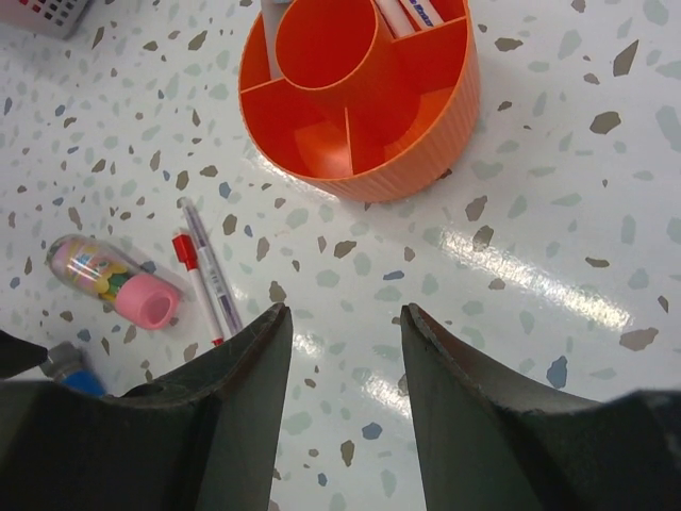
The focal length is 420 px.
Does the point at (229, 174) appear closer to the camera than the point at (644, 46) in this picture? -> no
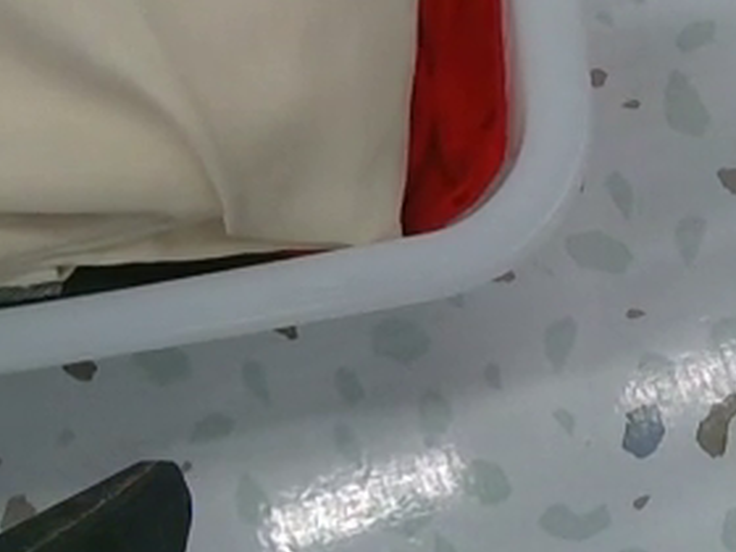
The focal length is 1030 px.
Does the point at (348, 511) appear closer to the camera than the point at (371, 95) in this picture? -> no
